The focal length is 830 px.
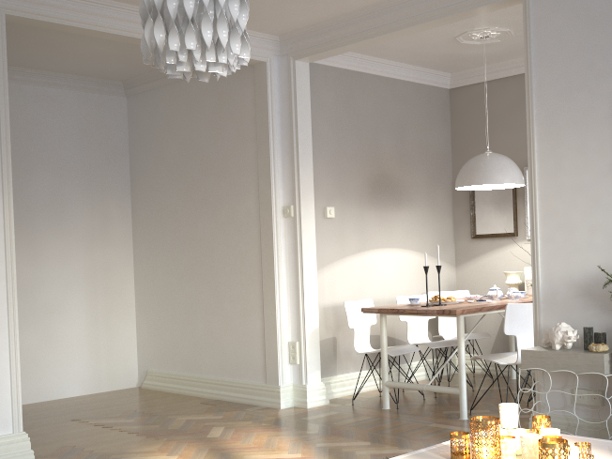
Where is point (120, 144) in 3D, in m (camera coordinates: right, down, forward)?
(-1.69, -0.78, 7.70)

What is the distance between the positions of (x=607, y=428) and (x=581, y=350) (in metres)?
0.44

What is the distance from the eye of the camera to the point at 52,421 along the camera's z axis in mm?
6076

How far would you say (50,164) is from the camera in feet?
23.7

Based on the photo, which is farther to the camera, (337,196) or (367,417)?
(337,196)

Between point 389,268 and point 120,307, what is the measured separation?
2471mm

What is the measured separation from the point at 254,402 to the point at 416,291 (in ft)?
6.19

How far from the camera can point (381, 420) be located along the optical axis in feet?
18.3

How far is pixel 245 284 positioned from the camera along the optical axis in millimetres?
6542

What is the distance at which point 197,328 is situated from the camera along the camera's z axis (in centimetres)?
700

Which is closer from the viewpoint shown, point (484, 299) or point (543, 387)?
point (543, 387)

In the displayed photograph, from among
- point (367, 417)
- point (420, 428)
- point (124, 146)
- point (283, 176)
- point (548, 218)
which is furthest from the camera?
point (124, 146)

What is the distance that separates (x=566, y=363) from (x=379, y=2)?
2.66 meters

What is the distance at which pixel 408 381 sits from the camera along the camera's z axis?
6760mm

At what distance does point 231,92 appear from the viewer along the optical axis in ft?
21.8

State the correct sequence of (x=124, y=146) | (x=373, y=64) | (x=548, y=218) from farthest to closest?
(x=124, y=146), (x=373, y=64), (x=548, y=218)

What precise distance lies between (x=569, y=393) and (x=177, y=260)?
152 inches

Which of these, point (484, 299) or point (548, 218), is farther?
point (484, 299)

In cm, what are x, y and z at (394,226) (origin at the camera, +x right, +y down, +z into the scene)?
(77, -2, 725)

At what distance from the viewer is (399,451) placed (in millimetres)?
4694

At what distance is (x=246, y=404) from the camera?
6.48 m

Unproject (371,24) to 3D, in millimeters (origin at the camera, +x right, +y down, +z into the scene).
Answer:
(445, -1387, 5719)

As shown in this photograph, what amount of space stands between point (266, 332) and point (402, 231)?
1693mm
